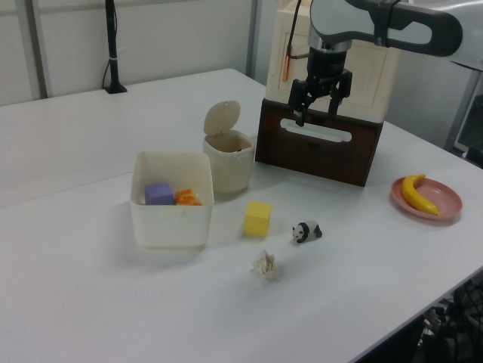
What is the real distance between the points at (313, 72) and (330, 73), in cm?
3.4
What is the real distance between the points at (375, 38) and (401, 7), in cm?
5.6
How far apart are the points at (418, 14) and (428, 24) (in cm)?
2.1
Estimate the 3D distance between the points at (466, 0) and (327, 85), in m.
0.358
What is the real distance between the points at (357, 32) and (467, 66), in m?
0.167
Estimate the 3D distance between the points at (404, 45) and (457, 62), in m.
0.076
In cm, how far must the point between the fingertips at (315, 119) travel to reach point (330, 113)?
4.4
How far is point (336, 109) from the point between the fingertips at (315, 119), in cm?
5.0
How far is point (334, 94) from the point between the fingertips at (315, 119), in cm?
6.7
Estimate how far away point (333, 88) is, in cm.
96.3
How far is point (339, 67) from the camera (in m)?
0.916
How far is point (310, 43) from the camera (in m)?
0.899
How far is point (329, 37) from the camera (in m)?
0.753
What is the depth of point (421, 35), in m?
0.644
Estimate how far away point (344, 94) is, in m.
1.008
